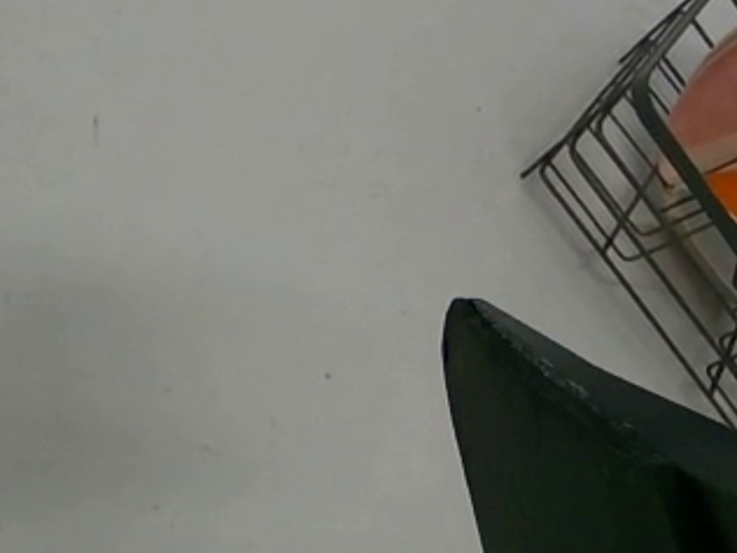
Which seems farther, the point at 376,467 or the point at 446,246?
the point at 446,246

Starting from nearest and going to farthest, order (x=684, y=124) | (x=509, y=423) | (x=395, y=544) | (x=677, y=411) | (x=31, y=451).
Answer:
(x=677, y=411), (x=509, y=423), (x=31, y=451), (x=395, y=544), (x=684, y=124)

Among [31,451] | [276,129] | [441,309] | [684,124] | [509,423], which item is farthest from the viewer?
[684,124]

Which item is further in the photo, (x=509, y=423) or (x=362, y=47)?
(x=362, y=47)

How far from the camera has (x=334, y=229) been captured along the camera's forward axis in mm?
478

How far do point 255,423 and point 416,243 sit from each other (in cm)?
15.0

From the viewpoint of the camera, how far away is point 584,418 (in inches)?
3.98

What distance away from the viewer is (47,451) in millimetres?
351

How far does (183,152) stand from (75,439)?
0.15m

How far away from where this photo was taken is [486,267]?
54.2cm

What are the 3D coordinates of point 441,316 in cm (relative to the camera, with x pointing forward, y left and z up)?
(50.7, -3.8, -2.1)

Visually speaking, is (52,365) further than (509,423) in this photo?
Yes

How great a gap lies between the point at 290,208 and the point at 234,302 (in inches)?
2.52

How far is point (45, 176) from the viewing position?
38.4cm

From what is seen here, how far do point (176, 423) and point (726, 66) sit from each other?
413mm

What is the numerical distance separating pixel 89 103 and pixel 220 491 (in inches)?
7.26

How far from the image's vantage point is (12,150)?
37.7cm

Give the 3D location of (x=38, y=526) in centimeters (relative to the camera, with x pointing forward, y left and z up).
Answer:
(34.1, 12.6, -9.6)

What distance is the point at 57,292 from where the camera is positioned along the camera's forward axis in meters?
0.37

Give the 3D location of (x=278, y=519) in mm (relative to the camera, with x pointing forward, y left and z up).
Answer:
(408, 40, -106)

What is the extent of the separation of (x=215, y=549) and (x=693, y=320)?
338 millimetres

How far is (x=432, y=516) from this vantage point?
1.519 feet

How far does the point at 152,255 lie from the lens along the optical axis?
406 millimetres
